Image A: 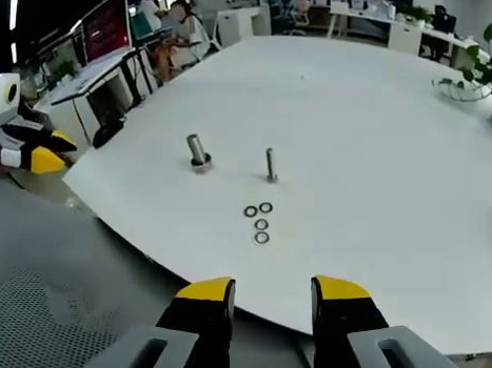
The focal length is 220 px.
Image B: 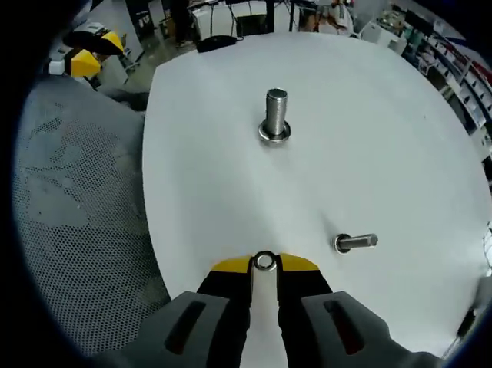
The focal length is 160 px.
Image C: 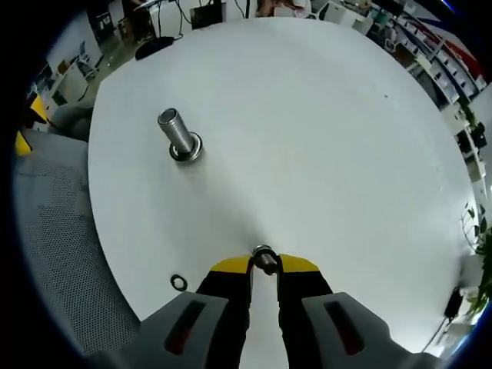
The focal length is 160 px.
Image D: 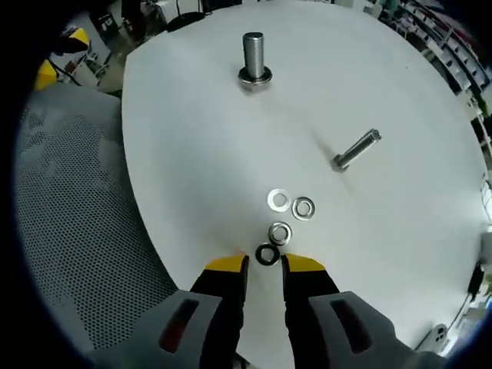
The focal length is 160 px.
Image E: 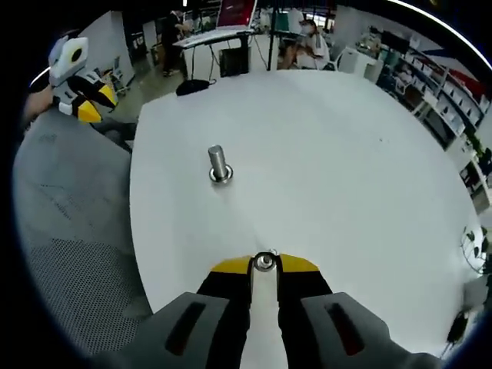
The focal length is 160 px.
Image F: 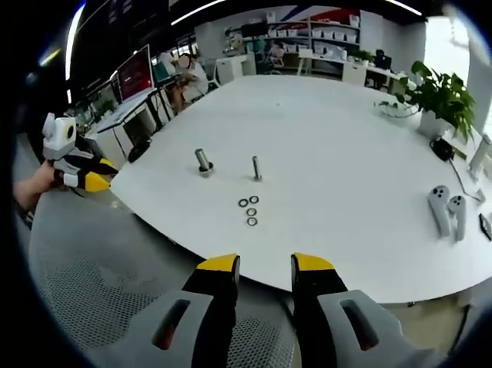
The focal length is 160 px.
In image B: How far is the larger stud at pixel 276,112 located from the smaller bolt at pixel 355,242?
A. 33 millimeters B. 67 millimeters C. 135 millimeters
C.
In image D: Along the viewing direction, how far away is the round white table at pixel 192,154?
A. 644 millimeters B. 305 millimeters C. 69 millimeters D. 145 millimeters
D.
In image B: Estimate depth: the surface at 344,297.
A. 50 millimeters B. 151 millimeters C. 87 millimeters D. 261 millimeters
A.
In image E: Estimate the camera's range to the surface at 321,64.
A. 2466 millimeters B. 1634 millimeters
B.
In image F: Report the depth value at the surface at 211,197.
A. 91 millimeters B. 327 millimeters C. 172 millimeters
B.
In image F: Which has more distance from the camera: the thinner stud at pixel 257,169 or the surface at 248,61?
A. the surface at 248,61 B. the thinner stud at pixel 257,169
A.
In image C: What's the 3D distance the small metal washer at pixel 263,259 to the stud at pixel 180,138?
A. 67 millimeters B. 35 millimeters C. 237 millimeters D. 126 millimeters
D.
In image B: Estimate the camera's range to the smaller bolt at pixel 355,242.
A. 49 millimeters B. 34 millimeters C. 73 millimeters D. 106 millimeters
D.
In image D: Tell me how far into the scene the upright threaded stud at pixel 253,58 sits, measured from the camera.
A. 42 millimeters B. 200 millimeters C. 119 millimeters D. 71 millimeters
C.
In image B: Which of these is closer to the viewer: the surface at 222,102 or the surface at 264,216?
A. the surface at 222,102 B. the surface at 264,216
B.
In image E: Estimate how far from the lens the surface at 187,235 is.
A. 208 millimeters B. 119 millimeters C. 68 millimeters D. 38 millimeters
A.
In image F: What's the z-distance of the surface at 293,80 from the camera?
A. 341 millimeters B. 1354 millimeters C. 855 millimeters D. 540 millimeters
C.
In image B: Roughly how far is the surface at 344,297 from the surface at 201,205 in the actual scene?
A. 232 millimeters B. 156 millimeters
B.
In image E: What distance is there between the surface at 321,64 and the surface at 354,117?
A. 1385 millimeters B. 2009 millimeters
B.
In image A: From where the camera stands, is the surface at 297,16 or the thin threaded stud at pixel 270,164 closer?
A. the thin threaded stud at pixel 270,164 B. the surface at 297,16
A.
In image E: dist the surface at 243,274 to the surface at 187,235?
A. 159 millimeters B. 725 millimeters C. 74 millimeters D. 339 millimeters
A.
